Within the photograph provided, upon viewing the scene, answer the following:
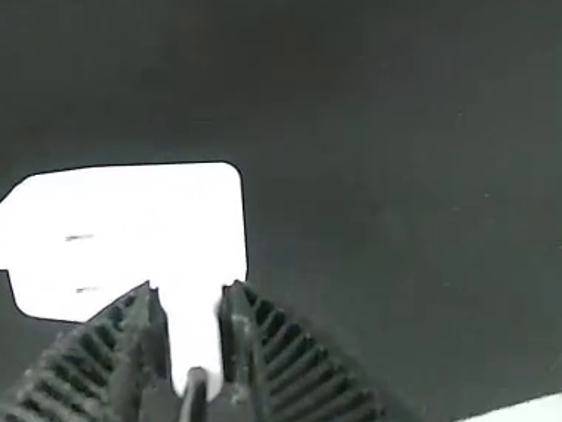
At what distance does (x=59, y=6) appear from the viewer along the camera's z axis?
181 mm

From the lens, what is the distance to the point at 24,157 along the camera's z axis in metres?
0.192

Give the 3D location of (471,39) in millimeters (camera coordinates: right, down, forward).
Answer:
(59, -53, 212)

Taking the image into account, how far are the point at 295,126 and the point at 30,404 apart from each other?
5.24 inches

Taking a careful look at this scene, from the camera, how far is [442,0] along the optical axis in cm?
20.6

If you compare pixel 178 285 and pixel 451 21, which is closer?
pixel 178 285

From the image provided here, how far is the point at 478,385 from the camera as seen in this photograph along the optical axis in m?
0.262

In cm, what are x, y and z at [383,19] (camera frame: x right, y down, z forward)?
(3.1, -5.7, 20.4)

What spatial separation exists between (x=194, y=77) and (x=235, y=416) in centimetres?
12.5

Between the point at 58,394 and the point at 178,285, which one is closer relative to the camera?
the point at 58,394

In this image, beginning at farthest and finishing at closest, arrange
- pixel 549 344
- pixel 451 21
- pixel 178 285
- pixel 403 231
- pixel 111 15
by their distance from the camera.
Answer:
pixel 549 344 → pixel 403 231 → pixel 451 21 → pixel 111 15 → pixel 178 285

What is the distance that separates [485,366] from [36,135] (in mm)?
182

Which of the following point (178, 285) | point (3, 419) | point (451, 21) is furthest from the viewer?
point (451, 21)

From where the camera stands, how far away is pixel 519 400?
0.880ft

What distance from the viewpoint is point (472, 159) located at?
227 millimetres

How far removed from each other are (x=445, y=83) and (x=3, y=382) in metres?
0.173

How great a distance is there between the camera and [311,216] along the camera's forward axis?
221 millimetres

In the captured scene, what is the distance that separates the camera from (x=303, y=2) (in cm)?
19.7

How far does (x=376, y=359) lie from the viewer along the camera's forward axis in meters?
0.247

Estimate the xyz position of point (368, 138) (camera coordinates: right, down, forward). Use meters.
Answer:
(0.028, -0.023, 0.216)

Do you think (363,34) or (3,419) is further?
(363,34)

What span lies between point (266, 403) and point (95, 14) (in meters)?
0.129

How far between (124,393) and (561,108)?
0.184 meters
